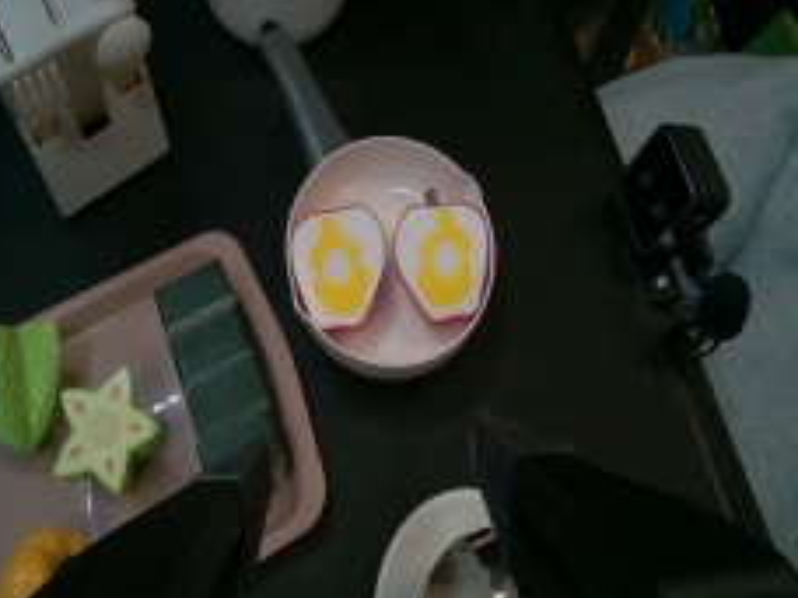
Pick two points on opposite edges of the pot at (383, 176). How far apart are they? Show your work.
Actual size: about 11.4 cm
Opposite edges: (293, 207), (477, 186)
Apparent size = sqrt((477 - 293)^2 + (207 - 186)^2) = 185 px
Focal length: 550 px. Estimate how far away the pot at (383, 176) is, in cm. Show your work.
Distance = focal length * actual size / apparent size = 550 * 11.4 / 185 = 33.9 cm
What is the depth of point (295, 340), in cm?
34.5
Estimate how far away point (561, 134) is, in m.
0.401
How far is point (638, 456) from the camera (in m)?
0.330
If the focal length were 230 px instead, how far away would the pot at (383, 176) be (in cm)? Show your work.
Distance = focal length * actual size / apparent size = 230 * 11.4 / 185 = 14.2 cm
